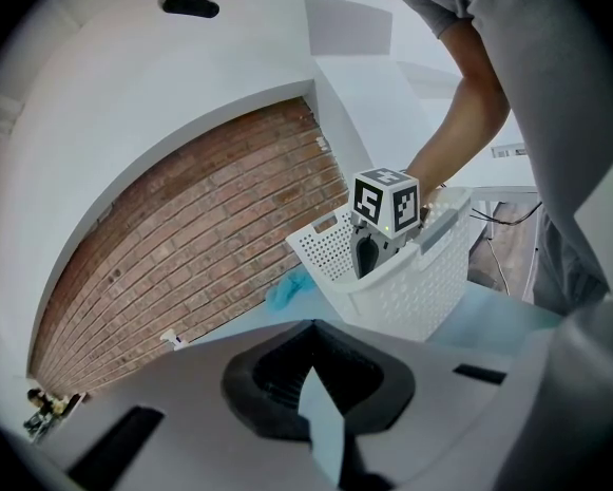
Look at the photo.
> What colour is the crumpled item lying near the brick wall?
It is light blue.
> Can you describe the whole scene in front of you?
A white perforated plastic basket sits on a pale blue surface, and a person's arm reaches towards it beside a second gripper with a cube of black-and-white markers. Behind them is a red-brown brick wall with white walls around it. A dark gripper is in the foreground, and part of a person in grey clothing is on the right.
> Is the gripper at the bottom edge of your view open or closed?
My gripper appears to be open, with a gap visible between its dark jaws.
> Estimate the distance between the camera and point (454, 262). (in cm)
~17.2 centimeters.
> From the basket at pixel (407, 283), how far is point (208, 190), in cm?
~62.5 centimeters.
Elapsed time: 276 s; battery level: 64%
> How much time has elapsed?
The elapsed time is 276 s.
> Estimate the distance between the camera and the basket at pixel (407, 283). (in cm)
~14.6 centimeters.
